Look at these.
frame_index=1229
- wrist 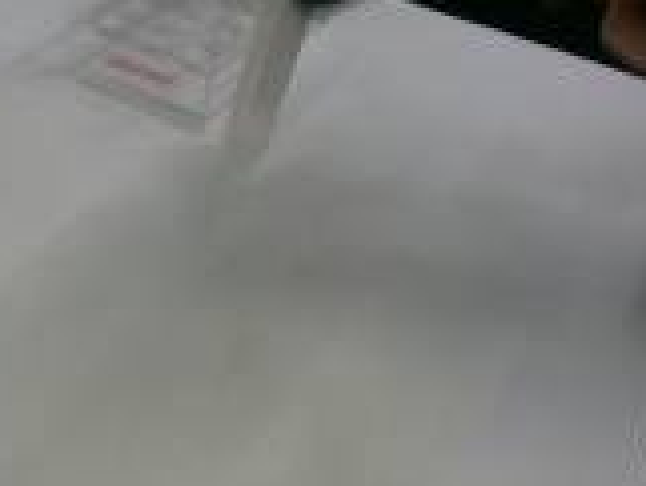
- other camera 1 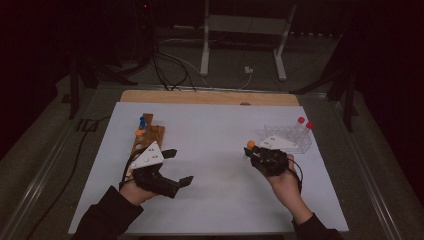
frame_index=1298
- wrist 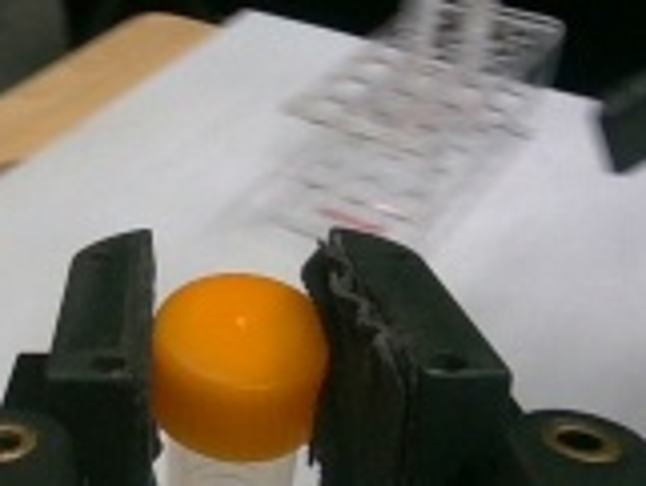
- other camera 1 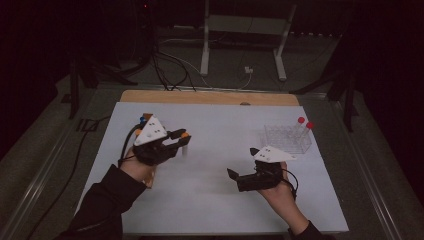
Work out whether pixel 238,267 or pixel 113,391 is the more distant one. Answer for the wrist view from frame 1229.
pixel 238,267
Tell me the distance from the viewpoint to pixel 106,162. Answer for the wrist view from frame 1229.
38.8 centimeters
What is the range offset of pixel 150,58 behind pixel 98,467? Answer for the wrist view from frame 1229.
18.9 centimeters
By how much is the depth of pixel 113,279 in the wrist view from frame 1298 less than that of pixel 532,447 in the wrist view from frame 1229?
22.7 centimeters
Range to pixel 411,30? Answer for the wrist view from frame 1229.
55.0 centimeters
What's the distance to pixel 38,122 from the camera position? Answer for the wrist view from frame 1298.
58.1 centimeters
